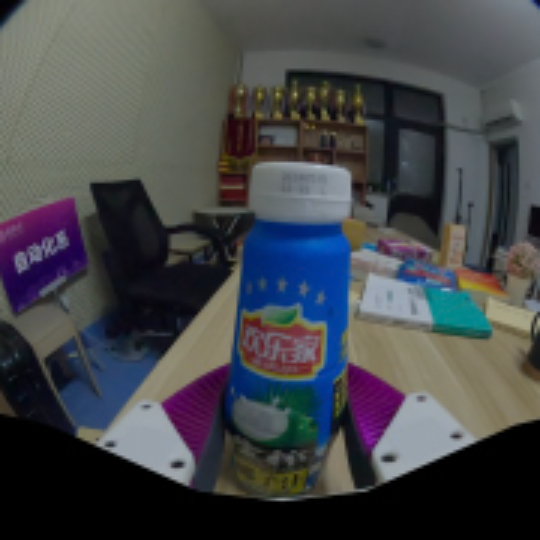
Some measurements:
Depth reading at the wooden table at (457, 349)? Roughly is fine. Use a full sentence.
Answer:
Along the camera's viewing axis, the wooden table at (457, 349) is 0.3 m out.
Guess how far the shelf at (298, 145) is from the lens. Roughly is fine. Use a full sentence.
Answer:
Measured from the camera, the shelf at (298, 145) is 3.0 m away.
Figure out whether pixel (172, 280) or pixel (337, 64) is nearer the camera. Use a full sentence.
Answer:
Comparing how far pixel (337, 64) and pixel (172, 280) are from the camera, the nearer is pixel (172, 280).
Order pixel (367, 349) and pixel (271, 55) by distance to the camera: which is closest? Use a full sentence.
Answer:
In this photo, of pixel (367, 349) and pixel (271, 55), the one closer to the camera is pixel (367, 349).
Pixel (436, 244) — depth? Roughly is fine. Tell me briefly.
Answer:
Looking through the camera, pixel (436, 244) is about 2.5 m away.
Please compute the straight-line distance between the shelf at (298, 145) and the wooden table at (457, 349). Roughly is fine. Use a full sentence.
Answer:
As the crow flies, the shelf at (298, 145) to the wooden table at (457, 349) is 3.1 m.
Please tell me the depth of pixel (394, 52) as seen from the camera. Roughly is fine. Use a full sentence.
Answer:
The distance from the camera to pixel (394, 52) comes out to 2.4 m.
